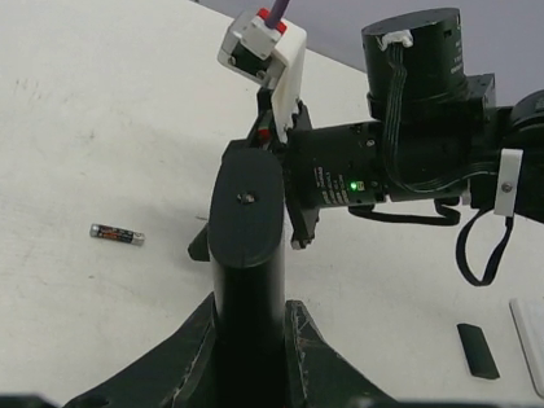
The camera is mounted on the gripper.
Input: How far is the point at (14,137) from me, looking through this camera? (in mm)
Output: Around 428 mm.
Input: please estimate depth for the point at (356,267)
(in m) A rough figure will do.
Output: Around 0.55 m.
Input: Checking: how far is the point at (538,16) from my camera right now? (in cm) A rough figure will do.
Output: Around 84 cm.
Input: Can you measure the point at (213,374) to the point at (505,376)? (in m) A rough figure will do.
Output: Around 0.58 m.
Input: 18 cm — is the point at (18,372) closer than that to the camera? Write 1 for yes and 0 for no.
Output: 0
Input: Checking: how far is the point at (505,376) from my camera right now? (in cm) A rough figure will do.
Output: Around 57 cm.
